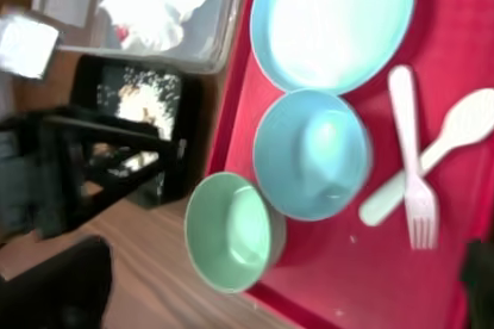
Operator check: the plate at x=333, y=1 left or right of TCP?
Right, I think.

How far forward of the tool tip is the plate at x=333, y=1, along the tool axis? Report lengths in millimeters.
Approx. 343 millimeters.

